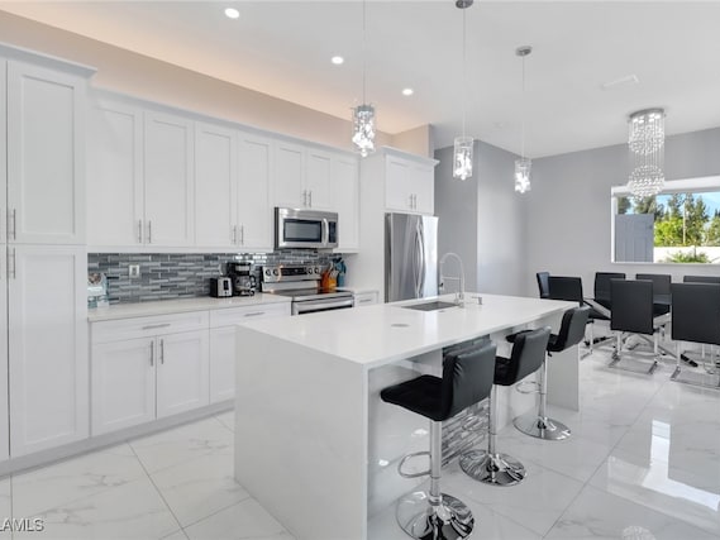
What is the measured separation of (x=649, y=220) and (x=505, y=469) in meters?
5.63

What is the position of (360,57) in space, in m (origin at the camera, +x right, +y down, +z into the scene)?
(0.00, -1.89, 3.41)

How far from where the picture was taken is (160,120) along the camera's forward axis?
3.10 metres

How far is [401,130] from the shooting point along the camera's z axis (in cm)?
546

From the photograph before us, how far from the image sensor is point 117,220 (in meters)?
2.93

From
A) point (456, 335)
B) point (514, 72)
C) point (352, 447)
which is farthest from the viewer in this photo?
point (514, 72)

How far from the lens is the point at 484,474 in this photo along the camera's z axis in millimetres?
2260

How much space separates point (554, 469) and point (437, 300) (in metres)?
1.44

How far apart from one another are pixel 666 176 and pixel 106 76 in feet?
22.9

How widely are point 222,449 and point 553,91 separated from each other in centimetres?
457

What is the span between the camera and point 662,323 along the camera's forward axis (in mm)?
4971

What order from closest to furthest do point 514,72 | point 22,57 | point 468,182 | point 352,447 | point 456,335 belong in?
point 352,447 < point 456,335 < point 22,57 < point 514,72 < point 468,182

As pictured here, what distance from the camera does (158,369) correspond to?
2.84 metres

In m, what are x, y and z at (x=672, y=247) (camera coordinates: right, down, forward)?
(4.76, -0.35, 5.84)

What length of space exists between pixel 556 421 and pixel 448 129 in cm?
392

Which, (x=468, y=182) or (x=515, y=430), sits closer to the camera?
(x=515, y=430)

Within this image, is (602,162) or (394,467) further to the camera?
(602,162)

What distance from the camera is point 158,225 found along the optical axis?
3.14m

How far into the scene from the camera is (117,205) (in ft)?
9.60

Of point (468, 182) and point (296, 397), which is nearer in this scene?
point (296, 397)

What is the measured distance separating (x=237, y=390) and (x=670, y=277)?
19.4 feet

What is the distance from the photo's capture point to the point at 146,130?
9.95 feet

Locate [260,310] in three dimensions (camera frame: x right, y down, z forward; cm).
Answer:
(-89, 36, 342)
